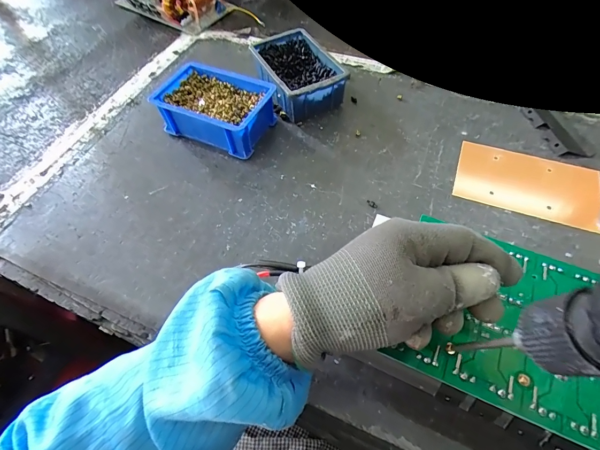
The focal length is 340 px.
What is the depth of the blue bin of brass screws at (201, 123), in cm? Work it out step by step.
Edge pixels: (160, 87), (272, 126)
True size: about 16.4 cm
Size in pixels = sqrt((272 - 160)^2 + (126 - 87)^2) = 119 px
Distance = focal length * true size / size in pixels = 340 * 16.4 / 119 = 46.9 cm
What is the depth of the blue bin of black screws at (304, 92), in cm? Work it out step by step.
Edge pixels: (284, 31), (322, 113)
True size: about 13.3 cm
Size in pixels = sqrt((322 - 284)^2 + (113 - 31)^2) = 90 px
Distance = focal length * true size / size in pixels = 340 * 13.3 / 90 = 50.2 cm
